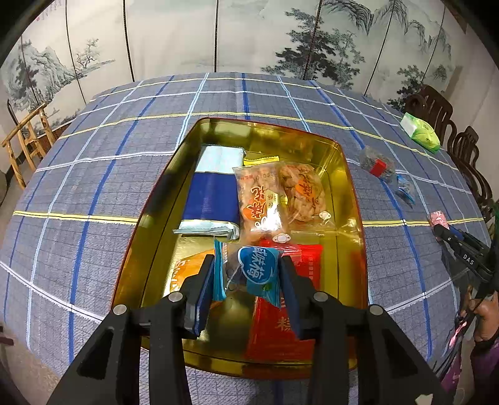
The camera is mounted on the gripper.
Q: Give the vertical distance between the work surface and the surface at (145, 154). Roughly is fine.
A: 0 centimetres
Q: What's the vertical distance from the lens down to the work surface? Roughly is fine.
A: 17 centimetres
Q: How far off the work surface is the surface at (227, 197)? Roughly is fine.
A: 2 centimetres
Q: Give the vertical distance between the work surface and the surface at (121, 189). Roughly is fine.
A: 0 centimetres
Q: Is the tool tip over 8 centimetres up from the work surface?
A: No
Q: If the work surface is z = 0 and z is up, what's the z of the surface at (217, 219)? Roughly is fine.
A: 2 centimetres
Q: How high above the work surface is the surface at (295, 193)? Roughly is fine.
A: 2 centimetres
